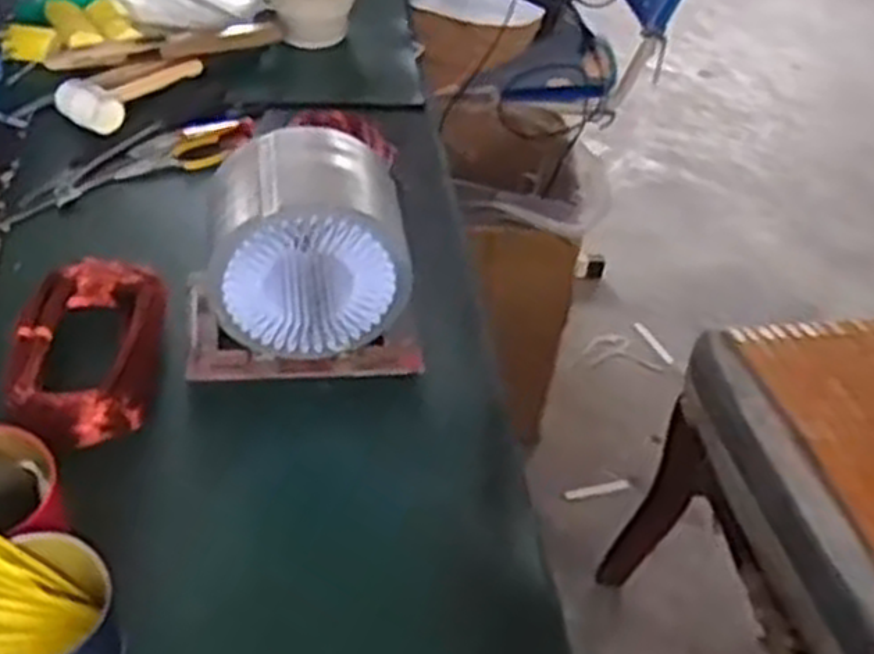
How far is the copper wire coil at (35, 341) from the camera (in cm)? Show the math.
Endpoints: (87, 257), (87, 449)
True size ≈ 16.5 cm
Size in the image = 449 - 257 = 192 px
Focal length ≈ 1080 px
Distance = focal length × true size / size in the image = 1080 × 16.5 / 192 = 92.8 cm
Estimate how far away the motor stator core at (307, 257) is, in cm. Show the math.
Endpoints: (307, 125), (307, 361)
True size ≈ 18.6 cm
Size in the image = 361 - 125 = 236 px
Distance = focal length × true size / size in the image = 1080 × 18.6 / 236 = 85.1 cm
